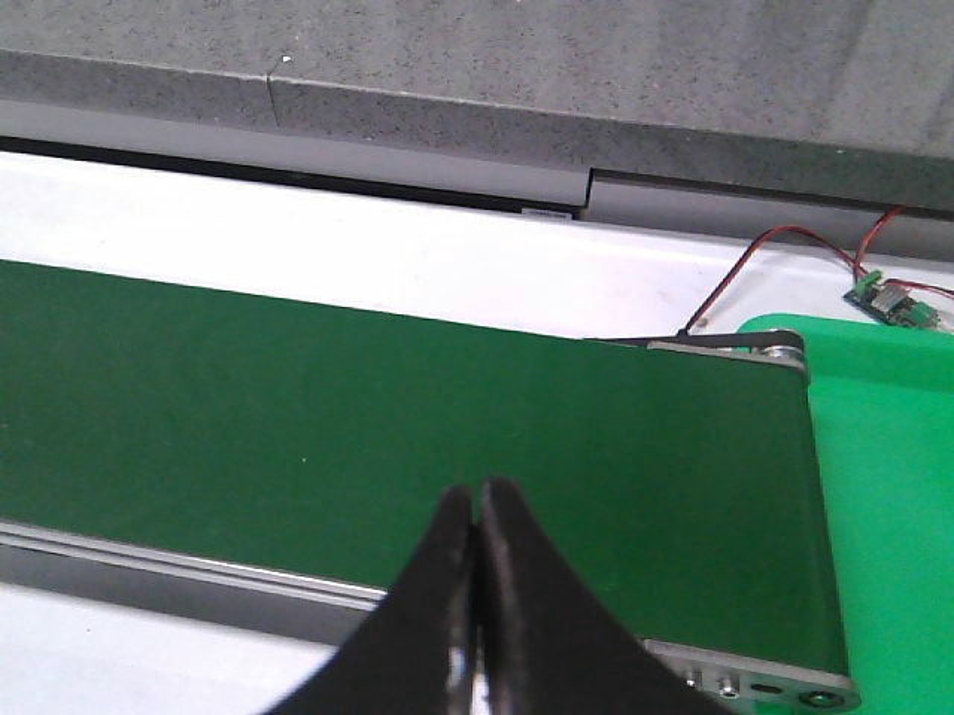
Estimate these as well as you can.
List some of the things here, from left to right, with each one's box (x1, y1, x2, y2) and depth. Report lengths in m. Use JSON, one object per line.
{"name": "dark green board", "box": [0, 262, 847, 673], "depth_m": 0.338}
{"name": "bright green tray", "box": [742, 314, 954, 715], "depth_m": 0.439}
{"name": "small green circuit board", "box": [844, 270, 941, 329], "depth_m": 0.484}

